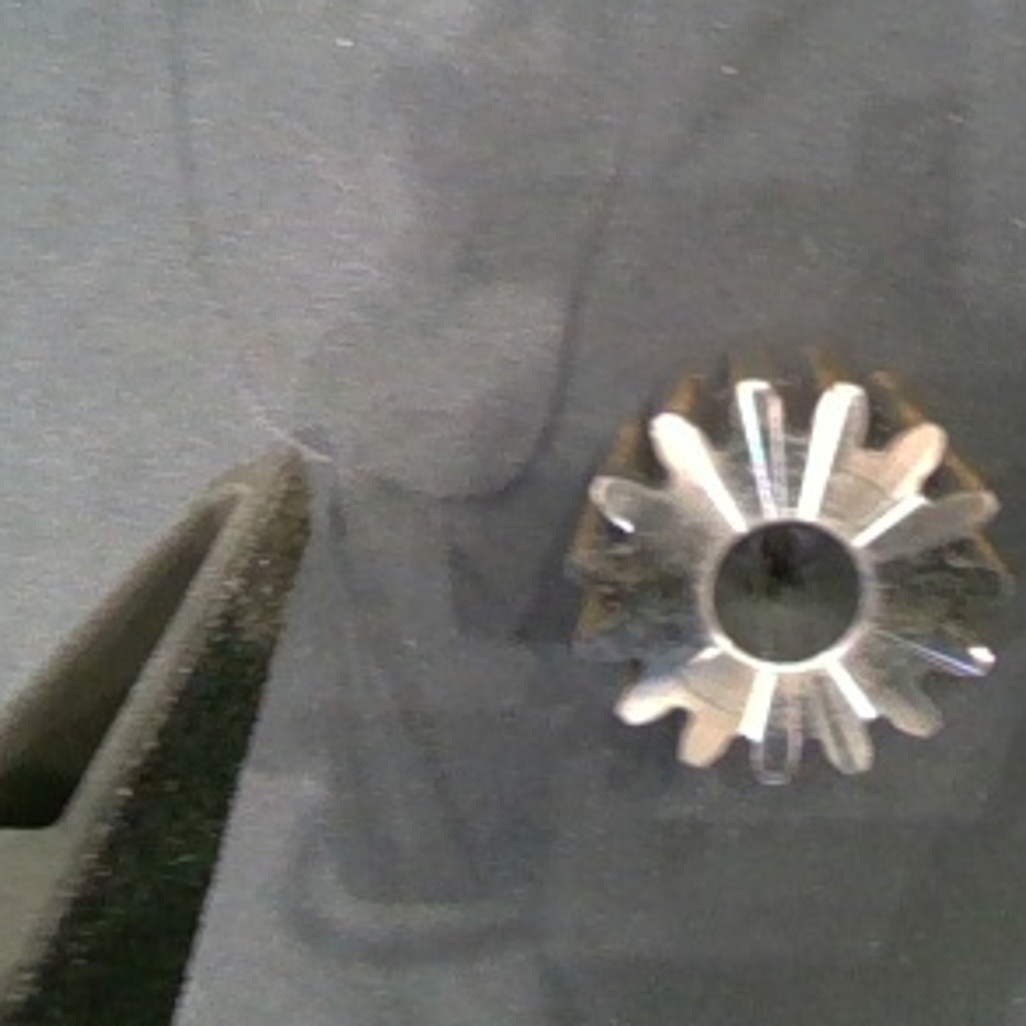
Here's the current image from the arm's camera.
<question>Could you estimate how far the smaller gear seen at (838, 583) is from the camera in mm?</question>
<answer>107</answer>
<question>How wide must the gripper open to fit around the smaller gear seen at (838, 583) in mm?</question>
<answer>38</answer>
